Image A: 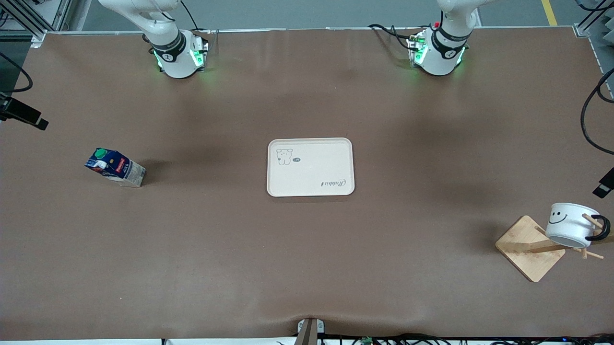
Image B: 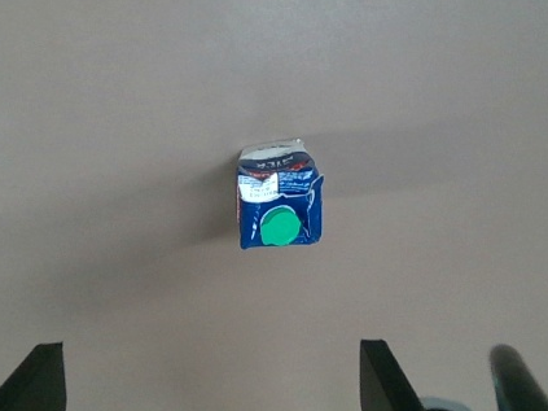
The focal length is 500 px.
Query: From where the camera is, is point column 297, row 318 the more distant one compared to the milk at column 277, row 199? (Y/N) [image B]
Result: Y
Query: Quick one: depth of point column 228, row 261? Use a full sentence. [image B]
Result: The estimated depth of point column 228, row 261 from the camera is 63.3 centimetres.
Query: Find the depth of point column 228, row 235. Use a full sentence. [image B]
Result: Point column 228, row 235 sits 62.5 centimetres from the camera.
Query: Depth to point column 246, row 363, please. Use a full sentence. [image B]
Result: From where the picture was taken, point column 246, row 363 is about 66.9 centimetres away.
